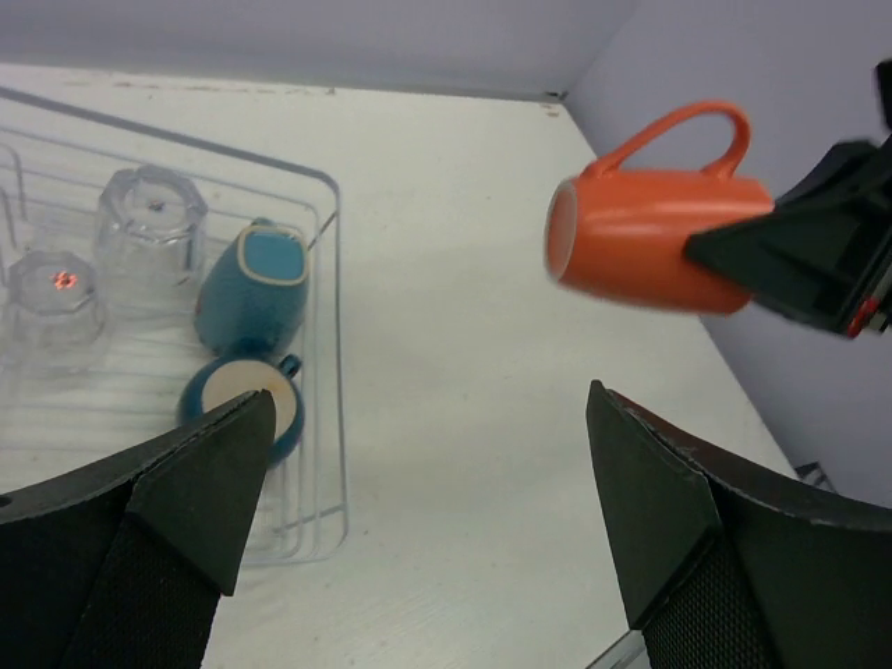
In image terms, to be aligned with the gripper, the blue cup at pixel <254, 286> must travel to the right.
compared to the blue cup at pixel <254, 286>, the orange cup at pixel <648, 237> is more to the right in this shot.
